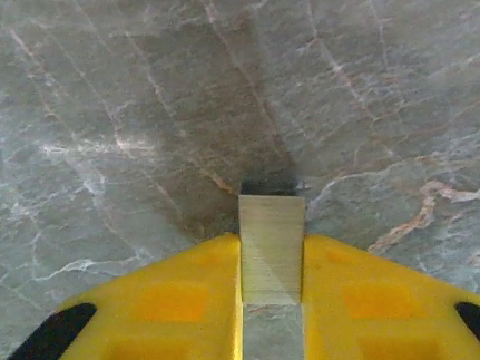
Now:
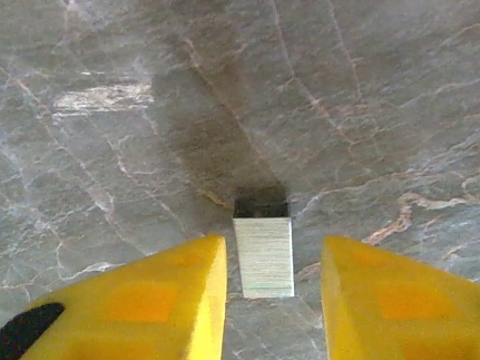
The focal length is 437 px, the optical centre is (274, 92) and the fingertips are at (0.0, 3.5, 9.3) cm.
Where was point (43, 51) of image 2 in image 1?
out of view
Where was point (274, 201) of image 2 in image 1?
[285, 186]
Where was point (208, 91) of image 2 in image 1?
[222, 52]
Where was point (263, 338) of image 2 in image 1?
out of view
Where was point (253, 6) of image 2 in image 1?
out of view
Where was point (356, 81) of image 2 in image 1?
[383, 46]
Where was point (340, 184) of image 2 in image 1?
[359, 168]
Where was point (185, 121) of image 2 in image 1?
[194, 86]
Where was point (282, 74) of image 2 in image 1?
[304, 34]
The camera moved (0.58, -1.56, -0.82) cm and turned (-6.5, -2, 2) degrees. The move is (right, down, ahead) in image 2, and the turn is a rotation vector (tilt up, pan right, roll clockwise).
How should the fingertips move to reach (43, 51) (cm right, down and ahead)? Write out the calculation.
Match in image 1: out of view, so can't triangulate
Depth: about 8.1 cm
Right of the camera = (x - centre x) * depth / focal length = (43 - 274) * 8.1 / 437 = -4.3 cm
Down from the camera = (y - centre y) * depth / focal length = (51 - 92) * 8.1 / 437 = -0.8 cm
From the fingertips = (right, down, depth) - fingertips = (-4.3, -0.8, 8.1) - (0.0, 3.5, 9.3) = (-4.3, -4.3, -1.2) cm
Between the fingers? no
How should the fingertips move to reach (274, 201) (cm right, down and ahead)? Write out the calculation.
Match in image 1: (285, 186)
Lens distortion: small
Without the rotation = (285, 186) rotated by (6.5, 2, -2) degrees = (302, 135)
Parallax in y = 135 - 201 = -66 px
Pixels from centre = 135 - 92 = 43 px
Depth = (focal length * move down - pixels from centre * move ahead) / parallax = (437 * (-1.56) - 43 * (-0.82)) / (-66) = (-681.72 - (-35.26)) / (-66) = -646.46 / (-66) = 9.8 cm
Right of the camera = (x - centre x) * depth / focal length = (274 - 274) * 9.8 / 437 = 0.0 cm
Down from the camera = (y - centre y) * depth / focal length = (201 - 92) * 9.8 / 437 = 2.4 cm
From the fingertips = (right, down, depth) - fingertips = (0.0, 2.4, 9.8) - (0.0, 3.5, 9.3) = (0.0, -1.1, 0.5) cm
Between the fingers? maybe
